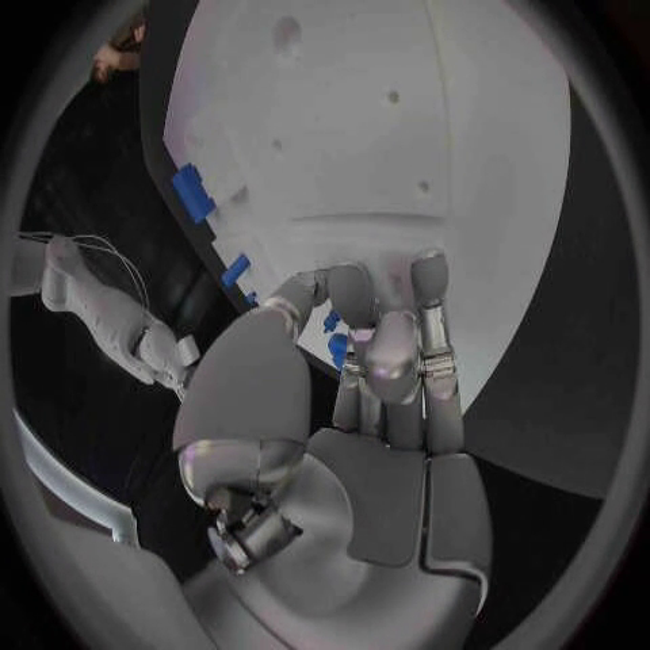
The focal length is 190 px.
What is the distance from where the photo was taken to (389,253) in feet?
0.303

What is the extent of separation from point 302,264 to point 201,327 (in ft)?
3.530

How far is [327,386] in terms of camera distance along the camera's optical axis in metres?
0.782

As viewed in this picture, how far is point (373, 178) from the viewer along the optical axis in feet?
0.233

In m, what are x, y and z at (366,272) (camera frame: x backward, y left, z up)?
(-0.105, -0.024, 0.025)

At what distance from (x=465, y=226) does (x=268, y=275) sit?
0.193 meters

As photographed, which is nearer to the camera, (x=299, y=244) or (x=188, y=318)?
(x=299, y=244)

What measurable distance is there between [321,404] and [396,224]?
73.0 centimetres

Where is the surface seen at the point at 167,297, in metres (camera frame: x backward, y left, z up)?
(-0.730, 0.821, 0.115)

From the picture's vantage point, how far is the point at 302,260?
0.147 m

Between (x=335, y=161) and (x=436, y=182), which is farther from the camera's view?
(x=335, y=161)

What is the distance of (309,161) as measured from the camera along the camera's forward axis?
8.3 centimetres

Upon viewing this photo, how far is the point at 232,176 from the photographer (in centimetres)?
12.2

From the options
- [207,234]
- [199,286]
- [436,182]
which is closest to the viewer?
[436,182]

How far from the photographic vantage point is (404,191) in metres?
0.066

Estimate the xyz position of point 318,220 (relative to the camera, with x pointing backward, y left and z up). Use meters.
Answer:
(-0.117, 0.005, 0.057)

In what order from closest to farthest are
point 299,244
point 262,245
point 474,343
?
point 474,343 < point 299,244 < point 262,245

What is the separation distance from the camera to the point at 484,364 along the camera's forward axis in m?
0.100

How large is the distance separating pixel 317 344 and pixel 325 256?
0.180m

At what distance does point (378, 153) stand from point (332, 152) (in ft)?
0.077

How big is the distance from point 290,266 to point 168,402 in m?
1.519

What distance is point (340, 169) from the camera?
0.077 metres

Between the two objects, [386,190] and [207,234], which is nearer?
[386,190]
